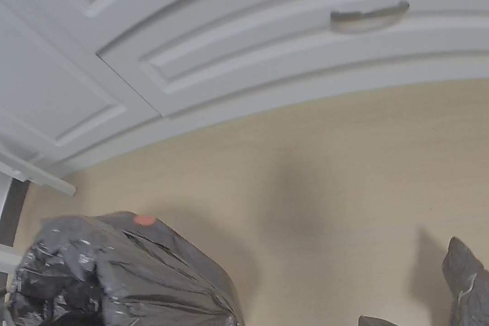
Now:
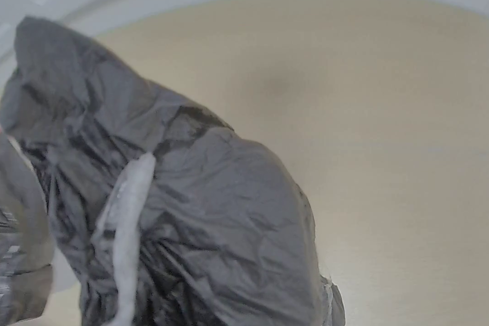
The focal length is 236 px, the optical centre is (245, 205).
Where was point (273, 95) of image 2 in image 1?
[408, 183]
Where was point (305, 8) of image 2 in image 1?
[410, 102]
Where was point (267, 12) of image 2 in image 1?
[381, 107]
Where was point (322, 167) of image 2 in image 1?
hidden
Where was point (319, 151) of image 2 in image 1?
[454, 227]
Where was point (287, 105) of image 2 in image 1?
[421, 191]
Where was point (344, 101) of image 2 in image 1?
[462, 182]
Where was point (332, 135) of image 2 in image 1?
[460, 212]
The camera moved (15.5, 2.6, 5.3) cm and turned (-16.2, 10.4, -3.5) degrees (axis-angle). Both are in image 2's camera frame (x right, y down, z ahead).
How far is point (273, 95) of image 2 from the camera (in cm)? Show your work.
Match in image 1: (408, 183)
Lens distortion: too large to triangulate
Depth ≈ 27.6 cm
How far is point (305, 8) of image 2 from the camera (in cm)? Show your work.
Match in image 1: (410, 102)
Lens distortion: too large to triangulate
Depth ≈ 27.6 cm
